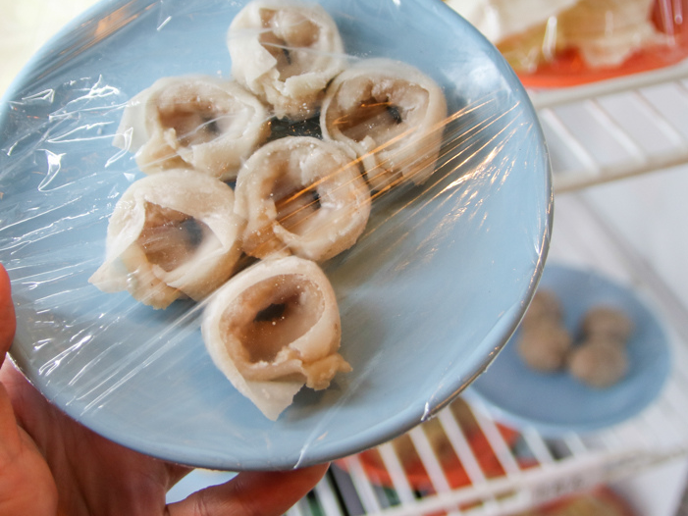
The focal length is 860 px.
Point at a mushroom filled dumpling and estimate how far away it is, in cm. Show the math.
Location: (276, 331)
Opposite edges: (272, 419), (278, 258)
Size in the image = √((278 − 272)² + (419 − 258)²) = 161 px
True size ≈ 5.2 cm
Distance from the camera = focal length × true size ÷ size in the image = 860 × 5.2 ÷ 161 = 27.8 cm
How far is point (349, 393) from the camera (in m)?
0.269
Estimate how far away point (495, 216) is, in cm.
28.5
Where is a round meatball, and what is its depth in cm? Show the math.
Location: (545, 346)
Opposite edges: (517, 348), (571, 344)
Size in the image = √((571 − 517)² + (348 − 344)²) = 54 px
True size ≈ 3.1 cm
Distance from the camera = focal length × true size ÷ size in the image = 860 × 3.1 ÷ 54 = 49.4 cm
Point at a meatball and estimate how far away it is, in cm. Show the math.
Location: (599, 362)
Opposite edges: (569, 365), (627, 360)
Size in the image = √((627 − 569)² + (365 − 360)²) = 58 px
True size ≈ 3.2 cm
Distance from the camera = focal length × true size ÷ size in the image = 860 × 3.2 ÷ 58 = 47.4 cm
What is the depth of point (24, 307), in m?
0.285
